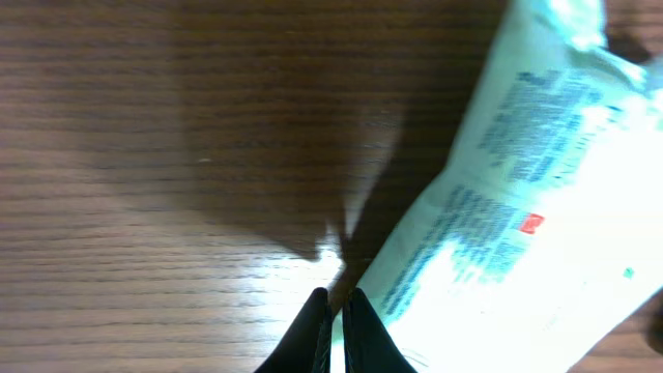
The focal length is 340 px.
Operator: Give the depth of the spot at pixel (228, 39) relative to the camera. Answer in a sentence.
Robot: The image puts the spot at pixel (228, 39) at a depth of 82 mm.
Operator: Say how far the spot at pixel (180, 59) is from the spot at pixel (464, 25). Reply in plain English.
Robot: Straight-line distance, the spot at pixel (180, 59) to the spot at pixel (464, 25): 72 mm.
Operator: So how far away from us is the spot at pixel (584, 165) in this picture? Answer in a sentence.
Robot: From the viewpoint of this photo, the spot at pixel (584, 165) is 84 mm away.
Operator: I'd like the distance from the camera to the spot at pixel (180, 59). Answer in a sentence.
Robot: From the viewpoint of this photo, the spot at pixel (180, 59) is 83 mm away.
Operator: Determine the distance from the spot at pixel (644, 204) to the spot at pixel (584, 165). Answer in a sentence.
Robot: The segment joining the spot at pixel (644, 204) and the spot at pixel (584, 165) has a length of 29 mm.
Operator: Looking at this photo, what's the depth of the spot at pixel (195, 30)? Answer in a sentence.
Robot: The camera depth at the spot at pixel (195, 30) is 81 mm.
